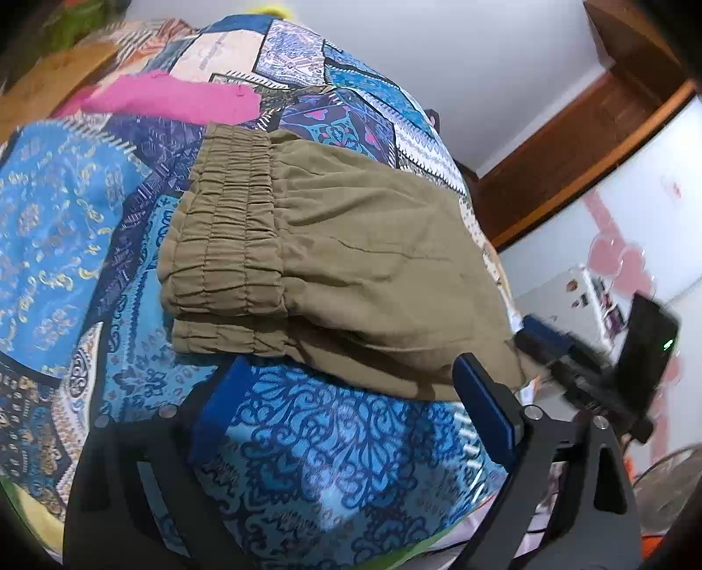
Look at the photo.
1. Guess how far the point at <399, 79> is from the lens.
about 1.35m
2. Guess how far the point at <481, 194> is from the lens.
about 2.18m
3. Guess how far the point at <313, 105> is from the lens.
about 0.32m
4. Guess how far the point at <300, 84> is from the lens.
about 0.46m
